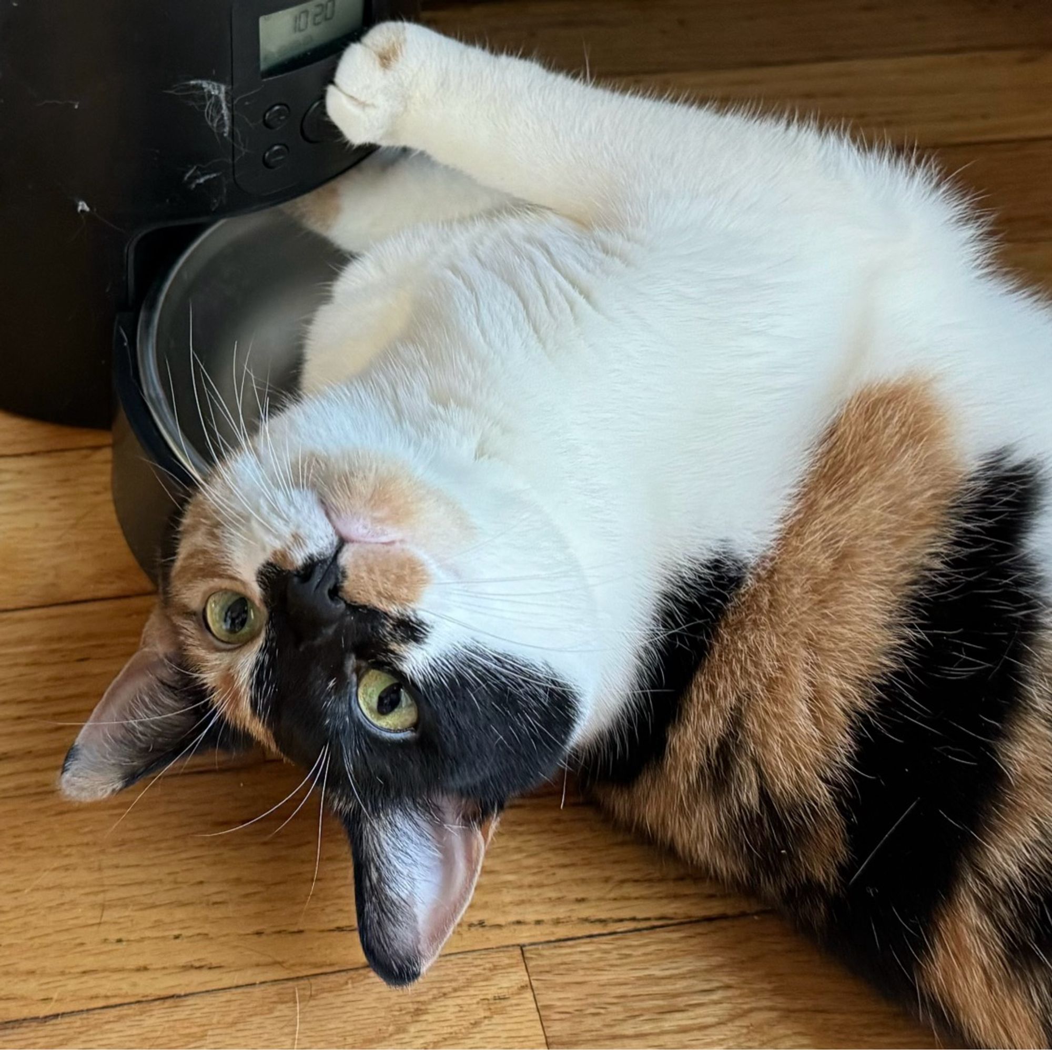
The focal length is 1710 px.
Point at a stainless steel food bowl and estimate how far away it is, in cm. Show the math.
Pixel: (210, 361)
Edges: (122, 528), (286, 215)
Span in pixels = sqrt((286 - 122)^2 + (528 - 215)^2) = 353 px
True span: about 13.0 cm
Depth = focal length * true span / span in pixels = 1710 * 13.0 / 353 = 63.0 cm
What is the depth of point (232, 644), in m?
0.522
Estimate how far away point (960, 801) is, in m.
0.509
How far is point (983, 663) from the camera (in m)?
0.516
